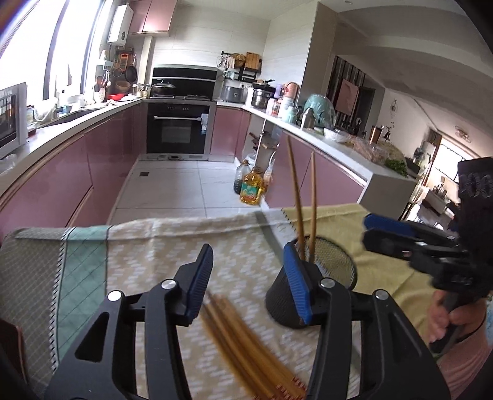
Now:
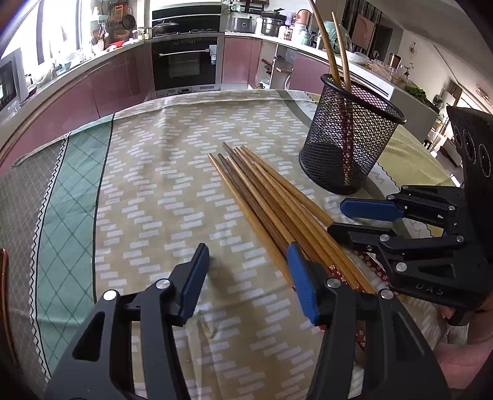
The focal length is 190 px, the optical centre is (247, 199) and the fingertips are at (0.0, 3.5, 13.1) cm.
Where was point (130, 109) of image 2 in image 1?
[122, 225]
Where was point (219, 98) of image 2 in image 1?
[201, 229]
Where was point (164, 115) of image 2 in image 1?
[152, 247]
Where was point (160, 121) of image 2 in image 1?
[149, 253]
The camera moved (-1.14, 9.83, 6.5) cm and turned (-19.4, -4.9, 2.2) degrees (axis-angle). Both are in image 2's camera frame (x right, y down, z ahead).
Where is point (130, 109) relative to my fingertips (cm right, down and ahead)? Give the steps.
In image 1: (122, 225)
Lens distortion: too large to triangulate
Depth ≈ 21.7 cm
Right of the camera ≈ -17.3 cm
Down from the camera ≈ -13.3 cm
Offset = (right, down, depth) − fingertips = (-17.3, -13.3, 21.7) − (0.0, 3.5, 13.1) = (-17.3, -16.8, 8.6) cm
If I closed now, would that point be between the fingertips? no
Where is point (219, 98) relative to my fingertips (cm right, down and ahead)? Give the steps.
In image 1: (201, 229)
Lens distortion: too large to triangulate
Depth ≈ 25.5 cm
Right of the camera ≈ -4.2 cm
Down from the camera ≈ -15.1 cm
Offset = (right, down, depth) − fingertips = (-4.2, -15.1, 25.5) − (0.0, 3.5, 13.1) = (-4.2, -18.6, 12.4) cm
If I closed now, would that point be between the fingertips? no
